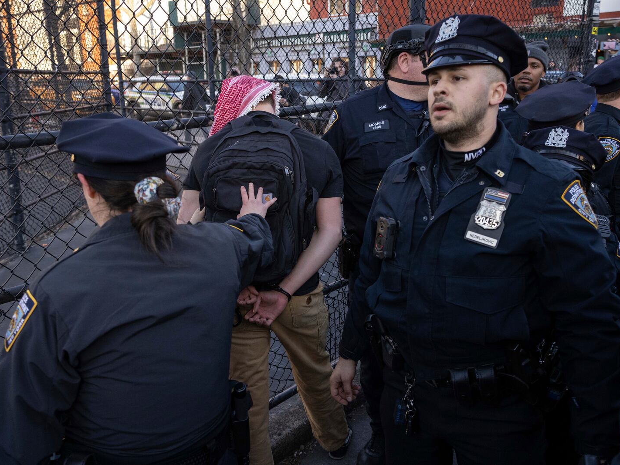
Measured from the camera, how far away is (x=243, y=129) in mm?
2256

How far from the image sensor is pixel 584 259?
5.42 feet

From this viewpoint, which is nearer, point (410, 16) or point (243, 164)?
point (243, 164)

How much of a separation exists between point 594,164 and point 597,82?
1.86 m

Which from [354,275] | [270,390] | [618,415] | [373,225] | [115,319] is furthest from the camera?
[270,390]

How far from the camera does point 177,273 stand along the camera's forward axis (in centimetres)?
150

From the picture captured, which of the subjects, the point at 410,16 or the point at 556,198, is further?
the point at 410,16

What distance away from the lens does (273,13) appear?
3.08 metres

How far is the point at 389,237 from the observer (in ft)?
6.32

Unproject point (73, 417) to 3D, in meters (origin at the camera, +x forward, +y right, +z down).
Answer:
(1.50, -0.68, 0.54)

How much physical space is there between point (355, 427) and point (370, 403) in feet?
1.52

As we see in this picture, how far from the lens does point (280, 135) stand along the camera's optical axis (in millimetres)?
2250

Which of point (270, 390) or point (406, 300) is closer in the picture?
point (406, 300)

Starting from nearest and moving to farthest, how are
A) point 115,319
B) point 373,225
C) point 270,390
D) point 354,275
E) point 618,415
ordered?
point 115,319
point 618,415
point 373,225
point 354,275
point 270,390

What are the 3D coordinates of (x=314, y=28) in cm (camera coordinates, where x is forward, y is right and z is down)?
(418, 3, -163)

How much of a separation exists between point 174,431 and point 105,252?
0.58m

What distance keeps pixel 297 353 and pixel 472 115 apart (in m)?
1.44

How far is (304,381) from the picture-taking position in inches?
108

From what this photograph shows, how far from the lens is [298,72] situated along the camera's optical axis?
12.6 ft

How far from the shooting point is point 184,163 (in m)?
9.57

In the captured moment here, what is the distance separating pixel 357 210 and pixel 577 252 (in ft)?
4.85

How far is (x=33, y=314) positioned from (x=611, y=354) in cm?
171

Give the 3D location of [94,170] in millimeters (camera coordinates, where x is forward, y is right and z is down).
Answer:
(1451, -605, -175)
